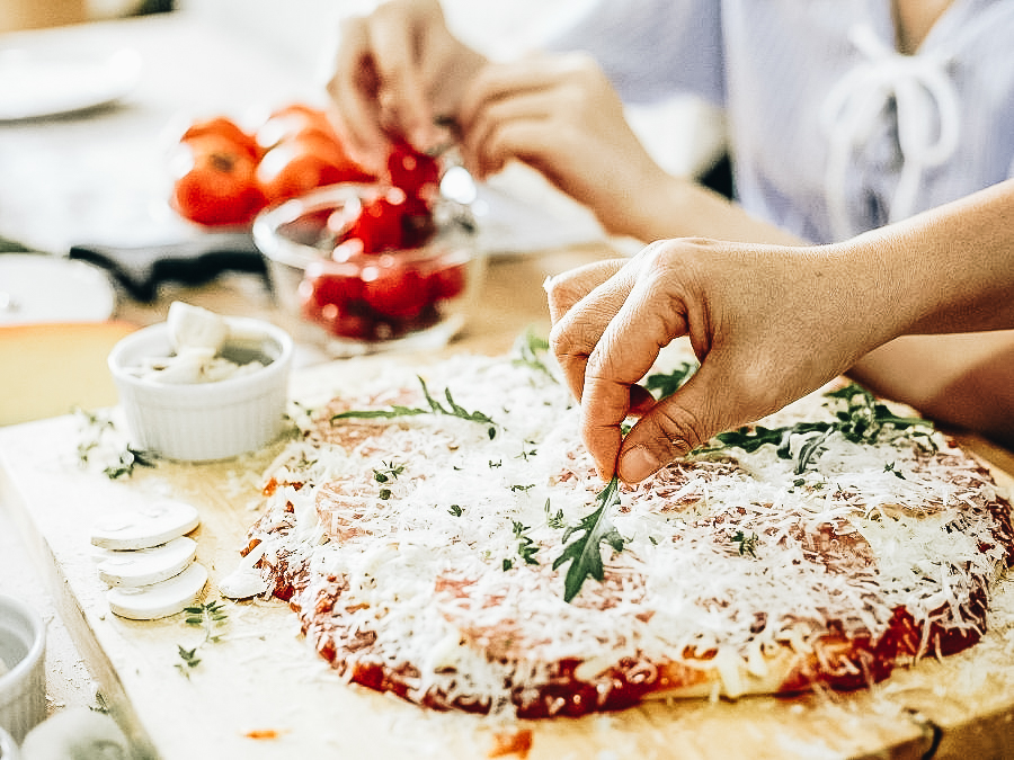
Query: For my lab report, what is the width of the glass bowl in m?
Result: 0.114 metres.
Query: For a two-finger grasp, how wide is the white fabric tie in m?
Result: 0.074 metres.
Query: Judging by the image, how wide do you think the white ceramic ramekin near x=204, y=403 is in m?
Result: 0.073 metres.
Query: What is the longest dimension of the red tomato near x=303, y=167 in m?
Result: 0.059 metres.
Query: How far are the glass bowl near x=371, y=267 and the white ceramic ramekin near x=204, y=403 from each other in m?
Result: 0.142 metres.
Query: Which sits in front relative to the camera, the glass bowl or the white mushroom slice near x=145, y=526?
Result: The white mushroom slice.
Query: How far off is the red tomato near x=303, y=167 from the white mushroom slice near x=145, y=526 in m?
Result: 0.348 metres.
